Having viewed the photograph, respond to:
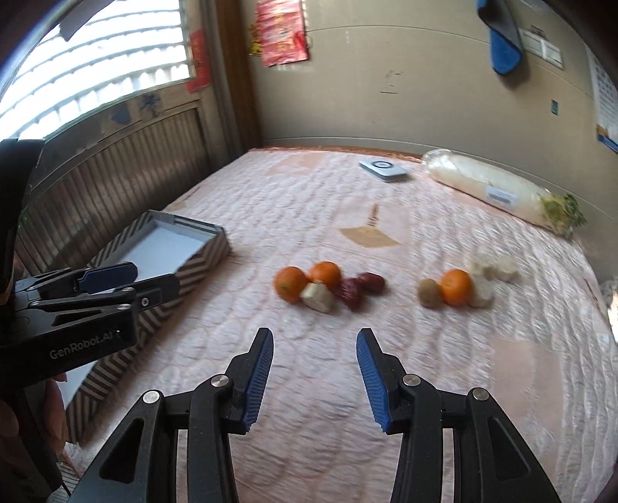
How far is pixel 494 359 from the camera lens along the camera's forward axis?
0.152 meters

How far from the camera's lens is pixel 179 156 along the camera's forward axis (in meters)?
0.541

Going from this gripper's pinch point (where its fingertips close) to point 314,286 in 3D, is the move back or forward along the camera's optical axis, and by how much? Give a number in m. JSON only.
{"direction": "forward", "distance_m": 0.073}

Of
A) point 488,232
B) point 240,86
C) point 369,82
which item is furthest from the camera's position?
point 240,86

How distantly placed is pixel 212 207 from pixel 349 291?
1.013 feet

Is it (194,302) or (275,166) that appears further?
(275,166)

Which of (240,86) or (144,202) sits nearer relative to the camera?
(144,202)

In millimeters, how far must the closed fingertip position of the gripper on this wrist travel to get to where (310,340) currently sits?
68

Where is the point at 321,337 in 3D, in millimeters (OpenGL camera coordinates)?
(10, -52, -196)

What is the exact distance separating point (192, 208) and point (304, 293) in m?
0.333

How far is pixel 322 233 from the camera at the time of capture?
0.978 ft

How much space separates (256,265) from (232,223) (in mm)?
111

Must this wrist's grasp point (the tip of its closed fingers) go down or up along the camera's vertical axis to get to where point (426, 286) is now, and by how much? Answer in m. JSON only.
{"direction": "up", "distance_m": 0.026}

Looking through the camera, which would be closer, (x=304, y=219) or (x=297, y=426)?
(x=297, y=426)

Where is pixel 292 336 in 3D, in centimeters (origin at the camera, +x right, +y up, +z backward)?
(-1.6, -5.2, -19.9)

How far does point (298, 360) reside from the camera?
0.598 feet

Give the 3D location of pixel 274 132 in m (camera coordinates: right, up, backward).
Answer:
(-0.132, 0.522, -0.754)

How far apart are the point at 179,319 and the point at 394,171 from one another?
0.411 meters

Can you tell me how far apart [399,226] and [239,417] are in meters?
0.292

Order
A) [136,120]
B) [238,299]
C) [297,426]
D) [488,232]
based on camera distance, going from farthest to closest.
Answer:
[136,120] → [488,232] → [238,299] → [297,426]

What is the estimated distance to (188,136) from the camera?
0.546 metres

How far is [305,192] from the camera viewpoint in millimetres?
383

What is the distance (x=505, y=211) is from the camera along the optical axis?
0.304m

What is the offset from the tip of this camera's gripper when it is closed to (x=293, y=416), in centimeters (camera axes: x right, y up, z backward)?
(-1.3, -6.5, -2.1)

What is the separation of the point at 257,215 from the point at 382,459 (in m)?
0.337

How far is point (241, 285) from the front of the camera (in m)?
0.247

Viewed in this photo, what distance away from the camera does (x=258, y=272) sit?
259 mm
